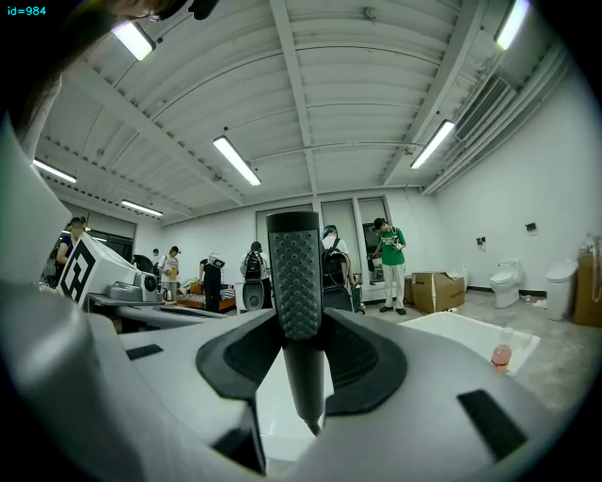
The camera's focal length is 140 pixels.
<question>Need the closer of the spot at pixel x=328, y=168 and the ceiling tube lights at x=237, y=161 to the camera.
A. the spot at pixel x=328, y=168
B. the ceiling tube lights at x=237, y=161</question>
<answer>B</answer>
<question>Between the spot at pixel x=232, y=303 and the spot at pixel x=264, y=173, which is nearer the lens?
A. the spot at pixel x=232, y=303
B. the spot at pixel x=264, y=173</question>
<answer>B</answer>
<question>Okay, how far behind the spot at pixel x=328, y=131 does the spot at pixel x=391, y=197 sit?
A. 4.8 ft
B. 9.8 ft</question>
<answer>A</answer>
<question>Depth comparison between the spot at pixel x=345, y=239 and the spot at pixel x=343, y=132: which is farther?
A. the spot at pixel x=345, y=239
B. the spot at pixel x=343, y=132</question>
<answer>A</answer>
